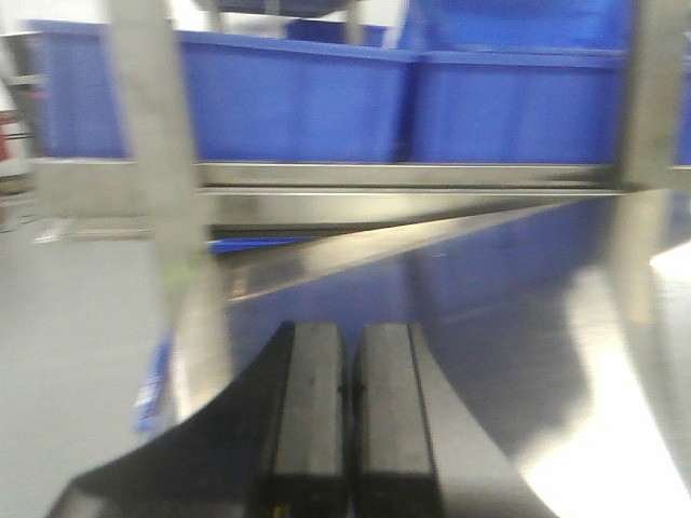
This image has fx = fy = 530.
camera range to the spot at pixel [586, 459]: 28 centimetres
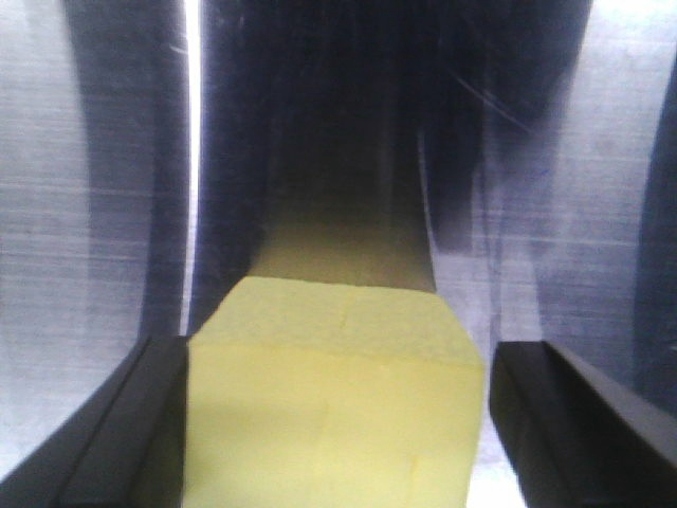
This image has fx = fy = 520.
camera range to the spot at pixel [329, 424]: 10 centimetres
